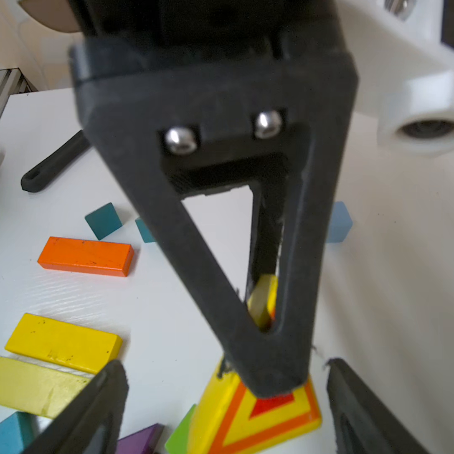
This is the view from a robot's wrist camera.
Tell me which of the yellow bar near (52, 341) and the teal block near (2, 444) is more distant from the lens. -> The yellow bar, it's more distant.
